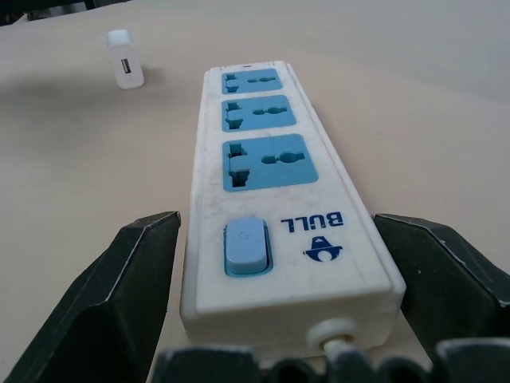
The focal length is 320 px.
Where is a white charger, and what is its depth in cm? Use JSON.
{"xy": [123, 70], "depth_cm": 23.9}
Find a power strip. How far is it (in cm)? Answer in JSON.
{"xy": [271, 199], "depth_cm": 9.6}
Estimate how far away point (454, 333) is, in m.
0.07
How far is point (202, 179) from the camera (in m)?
0.11
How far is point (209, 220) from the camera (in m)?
0.09
